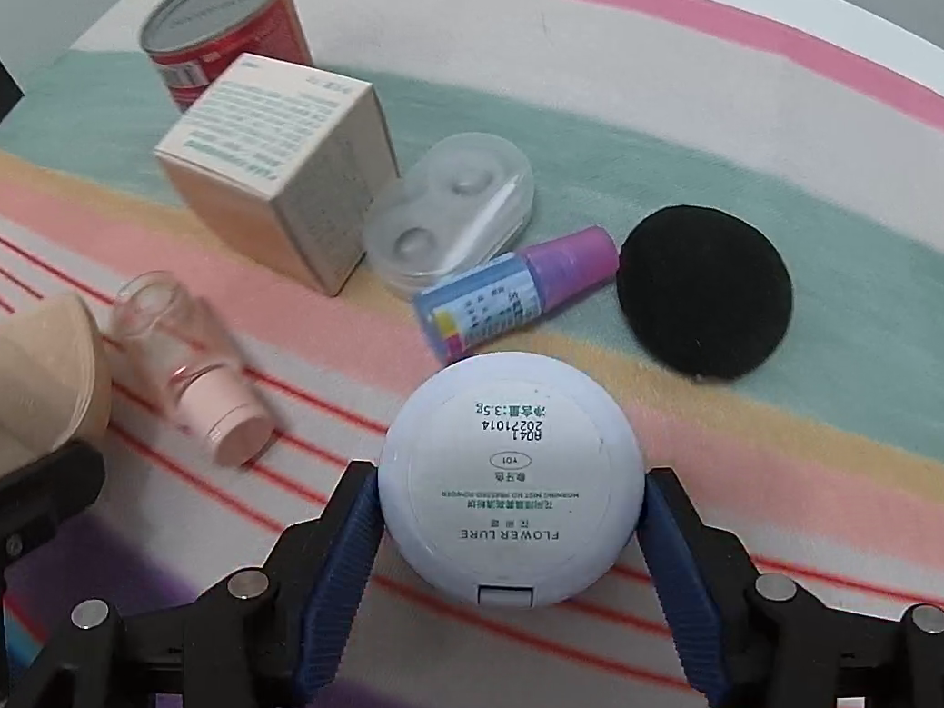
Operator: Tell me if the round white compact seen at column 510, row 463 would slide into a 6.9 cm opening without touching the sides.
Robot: yes
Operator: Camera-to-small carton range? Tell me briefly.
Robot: 12.3 cm or so.
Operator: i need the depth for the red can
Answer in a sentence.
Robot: I'd estimate 14.3 cm.
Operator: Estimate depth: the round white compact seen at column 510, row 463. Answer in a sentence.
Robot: The round white compact seen at column 510, row 463 sits about 11.0 cm away.
